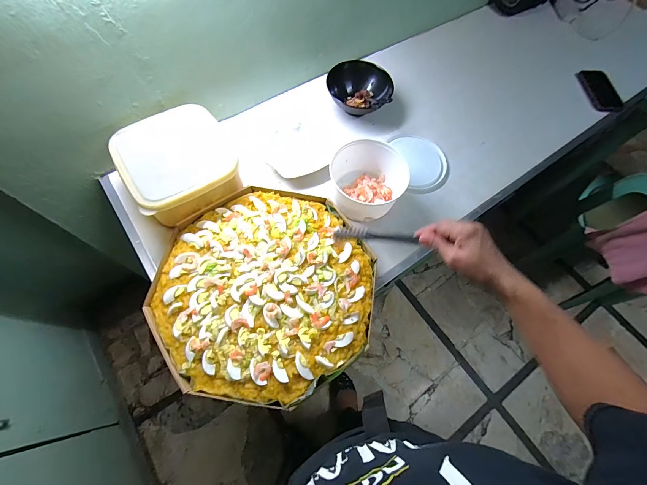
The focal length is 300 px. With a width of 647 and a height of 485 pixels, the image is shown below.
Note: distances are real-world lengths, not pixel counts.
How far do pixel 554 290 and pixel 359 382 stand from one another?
3.069 feet

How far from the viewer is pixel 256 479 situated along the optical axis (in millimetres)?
1033

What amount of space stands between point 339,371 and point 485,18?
1.248 meters

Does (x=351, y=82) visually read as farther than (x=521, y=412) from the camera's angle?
No

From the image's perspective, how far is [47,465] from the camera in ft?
2.283

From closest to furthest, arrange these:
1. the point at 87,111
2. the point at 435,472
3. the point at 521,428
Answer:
the point at 435,472, the point at 87,111, the point at 521,428

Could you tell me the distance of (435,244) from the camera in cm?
42.0

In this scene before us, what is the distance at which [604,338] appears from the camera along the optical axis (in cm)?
126.9

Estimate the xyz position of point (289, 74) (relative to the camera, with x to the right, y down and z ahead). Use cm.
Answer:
(-9.1, -44.2, 79.7)

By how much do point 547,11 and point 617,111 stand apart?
0.463m

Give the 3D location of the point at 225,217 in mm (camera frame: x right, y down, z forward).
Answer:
(-198, -51, 615)

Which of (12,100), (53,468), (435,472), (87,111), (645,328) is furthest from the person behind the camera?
(645,328)

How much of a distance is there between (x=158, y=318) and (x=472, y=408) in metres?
1.178

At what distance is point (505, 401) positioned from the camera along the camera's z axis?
117.5 cm

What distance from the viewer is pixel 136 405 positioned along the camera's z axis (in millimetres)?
1126

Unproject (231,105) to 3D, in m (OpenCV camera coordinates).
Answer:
(-0.231, -0.346, 0.761)

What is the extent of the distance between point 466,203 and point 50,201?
921mm

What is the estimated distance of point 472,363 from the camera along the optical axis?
1239 mm

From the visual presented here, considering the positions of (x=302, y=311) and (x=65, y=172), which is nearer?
(x=302, y=311)

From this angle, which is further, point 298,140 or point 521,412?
point 521,412

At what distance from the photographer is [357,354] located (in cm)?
53.1

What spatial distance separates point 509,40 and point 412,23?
1.439 feet

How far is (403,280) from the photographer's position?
1.361 meters
